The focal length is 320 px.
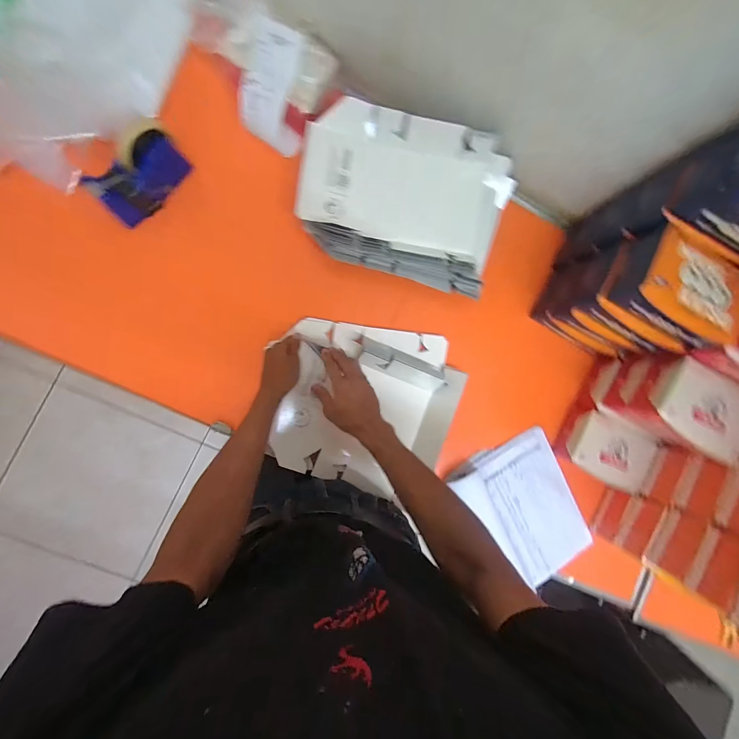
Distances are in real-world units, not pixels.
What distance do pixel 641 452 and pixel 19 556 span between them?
208.0 cm

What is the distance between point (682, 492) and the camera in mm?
615

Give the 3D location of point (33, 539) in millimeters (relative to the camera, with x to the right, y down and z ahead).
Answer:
(-1317, 667, 1260)

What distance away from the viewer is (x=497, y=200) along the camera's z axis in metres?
0.660

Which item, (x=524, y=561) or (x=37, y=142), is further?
(x=524, y=561)

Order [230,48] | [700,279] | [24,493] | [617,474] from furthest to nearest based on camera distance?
[24,493] > [617,474] > [230,48] > [700,279]

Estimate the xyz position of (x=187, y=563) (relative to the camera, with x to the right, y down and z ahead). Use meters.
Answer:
(-0.193, 0.206, 0.341)

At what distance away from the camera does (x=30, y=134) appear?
1.629 ft

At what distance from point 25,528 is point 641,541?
200.7cm

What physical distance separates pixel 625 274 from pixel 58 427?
1.875 metres

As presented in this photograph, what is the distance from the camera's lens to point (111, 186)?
50.3 cm

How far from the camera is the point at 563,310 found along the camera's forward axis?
24.25 inches

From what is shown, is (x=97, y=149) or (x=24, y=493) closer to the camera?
(x=97, y=149)

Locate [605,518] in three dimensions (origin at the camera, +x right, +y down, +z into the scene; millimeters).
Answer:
(526, 332, 717)

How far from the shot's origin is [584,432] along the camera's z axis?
66.7 cm

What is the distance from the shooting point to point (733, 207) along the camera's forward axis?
40.3cm

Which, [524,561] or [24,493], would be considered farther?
[24,493]

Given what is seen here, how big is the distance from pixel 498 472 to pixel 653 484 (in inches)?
12.39

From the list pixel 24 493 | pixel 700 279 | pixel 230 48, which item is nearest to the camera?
pixel 700 279

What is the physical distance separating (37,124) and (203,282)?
1.122 feet

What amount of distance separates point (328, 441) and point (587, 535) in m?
0.628

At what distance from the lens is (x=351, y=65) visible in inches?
23.41

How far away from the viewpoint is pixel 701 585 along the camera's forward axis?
1.777 feet
